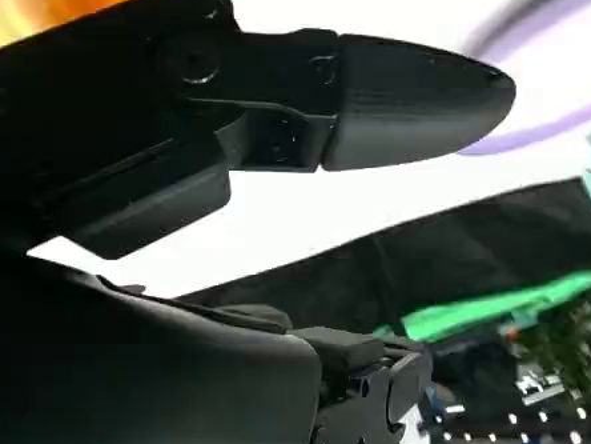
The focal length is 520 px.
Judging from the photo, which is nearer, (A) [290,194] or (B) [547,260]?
(A) [290,194]

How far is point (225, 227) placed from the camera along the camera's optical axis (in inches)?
17.84

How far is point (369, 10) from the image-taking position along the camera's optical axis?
0.238 meters

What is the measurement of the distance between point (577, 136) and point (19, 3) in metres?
0.506

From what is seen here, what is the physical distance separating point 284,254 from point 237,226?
0.135 m

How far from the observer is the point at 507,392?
338.8 cm

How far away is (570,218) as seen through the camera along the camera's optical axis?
1.030 m

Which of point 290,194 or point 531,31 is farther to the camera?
point 290,194

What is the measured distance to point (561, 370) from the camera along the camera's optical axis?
4.324 metres

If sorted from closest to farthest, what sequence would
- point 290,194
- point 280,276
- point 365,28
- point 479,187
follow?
point 365,28, point 290,194, point 479,187, point 280,276

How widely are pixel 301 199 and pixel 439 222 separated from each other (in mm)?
625

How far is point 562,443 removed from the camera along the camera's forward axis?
4.536 m

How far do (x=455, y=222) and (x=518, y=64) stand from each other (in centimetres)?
70.6

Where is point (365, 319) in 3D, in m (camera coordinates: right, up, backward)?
(0.128, -0.178, -0.948)

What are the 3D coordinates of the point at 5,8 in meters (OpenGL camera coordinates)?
(-0.097, 0.072, -0.181)

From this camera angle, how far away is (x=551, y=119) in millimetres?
413

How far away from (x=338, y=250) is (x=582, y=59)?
2.171 ft

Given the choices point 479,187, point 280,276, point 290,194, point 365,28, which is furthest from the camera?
point 280,276

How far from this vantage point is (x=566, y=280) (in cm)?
100.8

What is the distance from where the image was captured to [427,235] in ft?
3.244

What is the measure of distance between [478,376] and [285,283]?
2.883 m

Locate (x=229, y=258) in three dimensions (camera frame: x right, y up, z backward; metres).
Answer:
(-0.067, -0.037, -0.545)

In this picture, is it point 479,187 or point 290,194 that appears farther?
point 479,187
